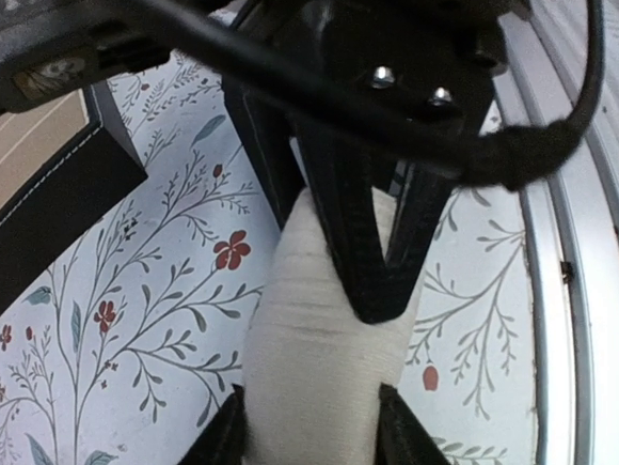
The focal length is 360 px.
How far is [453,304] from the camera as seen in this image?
0.12m

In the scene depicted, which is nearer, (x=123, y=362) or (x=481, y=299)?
(x=481, y=299)

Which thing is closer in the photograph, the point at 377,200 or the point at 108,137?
the point at 377,200

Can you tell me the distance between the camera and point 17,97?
0.226ft

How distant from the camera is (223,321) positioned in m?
0.14

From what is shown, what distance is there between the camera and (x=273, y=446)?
0.08m

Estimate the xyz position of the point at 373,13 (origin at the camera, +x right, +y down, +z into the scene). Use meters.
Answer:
(0.014, -0.048, 0.069)

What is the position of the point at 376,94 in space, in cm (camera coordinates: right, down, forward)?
(1.5, -3.1, 7.8)

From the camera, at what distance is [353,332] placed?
0.09m

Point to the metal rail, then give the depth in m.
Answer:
(572, 294), 0.108 m

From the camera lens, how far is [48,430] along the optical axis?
132 millimetres

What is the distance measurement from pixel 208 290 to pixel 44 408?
116 millimetres

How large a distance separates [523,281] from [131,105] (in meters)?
0.27

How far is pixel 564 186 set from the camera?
128 millimetres

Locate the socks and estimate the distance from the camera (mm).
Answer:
(317, 358), 85 mm

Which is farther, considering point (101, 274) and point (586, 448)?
point (101, 274)

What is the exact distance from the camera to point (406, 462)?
0.222 feet

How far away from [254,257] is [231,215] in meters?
0.03

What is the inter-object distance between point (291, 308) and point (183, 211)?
0.337 ft
